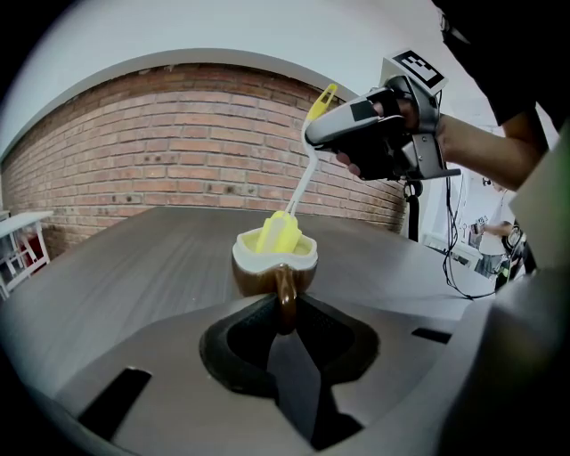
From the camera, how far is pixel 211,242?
260 mm
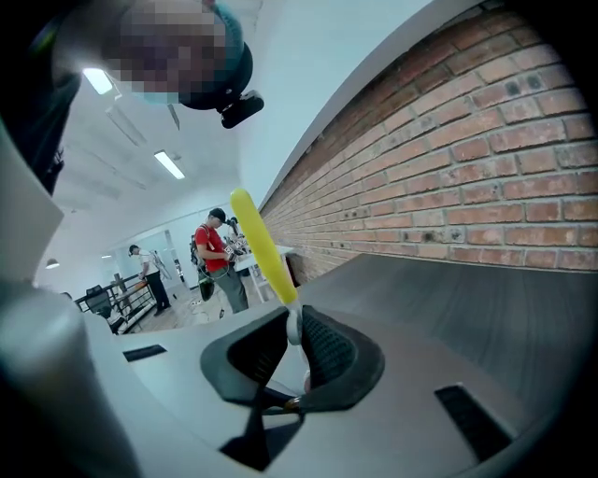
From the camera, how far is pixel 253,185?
2150 mm
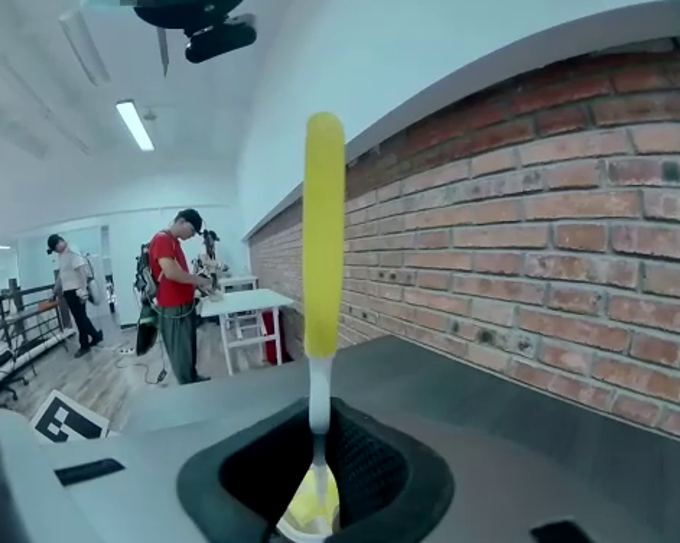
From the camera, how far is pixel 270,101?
1507 mm
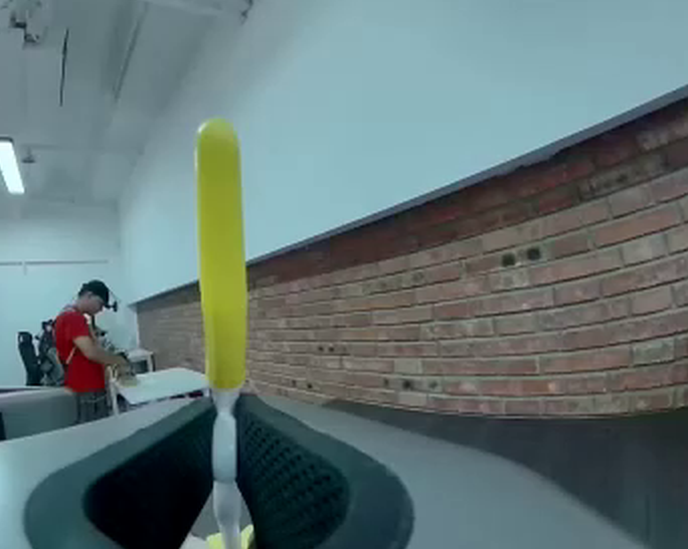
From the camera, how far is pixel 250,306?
1726 mm
